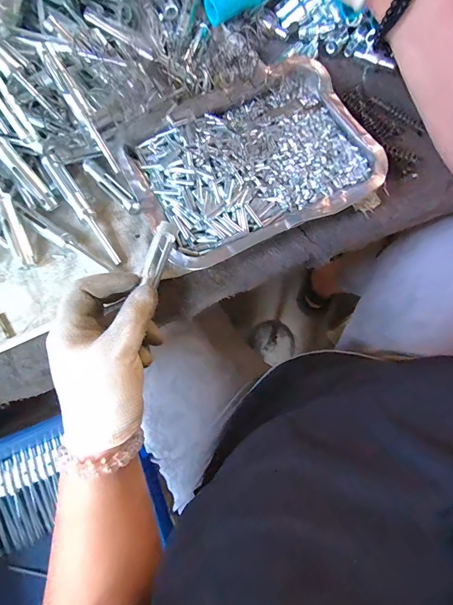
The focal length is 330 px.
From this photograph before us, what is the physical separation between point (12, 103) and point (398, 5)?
1.126ft

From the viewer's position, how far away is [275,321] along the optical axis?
2.985 feet

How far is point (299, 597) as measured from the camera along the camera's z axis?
0.553ft

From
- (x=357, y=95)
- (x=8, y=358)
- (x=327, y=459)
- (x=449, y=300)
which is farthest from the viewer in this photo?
(x=449, y=300)

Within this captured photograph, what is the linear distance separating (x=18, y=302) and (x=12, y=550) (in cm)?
45.7

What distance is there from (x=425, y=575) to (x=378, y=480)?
47 millimetres

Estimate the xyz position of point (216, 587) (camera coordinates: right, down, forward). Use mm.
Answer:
(-6, 158, 186)

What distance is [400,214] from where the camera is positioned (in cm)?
36.8

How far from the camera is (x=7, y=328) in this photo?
0.322 m

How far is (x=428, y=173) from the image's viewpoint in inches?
14.74

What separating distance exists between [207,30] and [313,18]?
0.137m

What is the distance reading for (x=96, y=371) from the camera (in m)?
0.236

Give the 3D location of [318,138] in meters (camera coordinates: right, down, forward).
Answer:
(0.105, -0.186, 0.373)

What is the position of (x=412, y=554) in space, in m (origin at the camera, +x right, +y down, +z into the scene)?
(0.093, 0.126, 0.167)

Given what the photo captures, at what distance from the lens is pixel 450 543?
163mm

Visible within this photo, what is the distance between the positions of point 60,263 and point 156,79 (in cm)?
23.8

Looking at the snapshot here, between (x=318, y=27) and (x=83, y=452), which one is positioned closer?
(x=83, y=452)

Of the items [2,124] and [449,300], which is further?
[449,300]

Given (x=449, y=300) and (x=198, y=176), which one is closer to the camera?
(x=198, y=176)

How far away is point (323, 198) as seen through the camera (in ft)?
1.141

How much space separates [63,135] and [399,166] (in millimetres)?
366

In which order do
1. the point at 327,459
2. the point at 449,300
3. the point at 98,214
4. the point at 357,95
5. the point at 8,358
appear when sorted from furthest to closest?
the point at 449,300, the point at 357,95, the point at 98,214, the point at 8,358, the point at 327,459

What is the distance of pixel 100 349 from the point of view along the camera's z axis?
0.237m
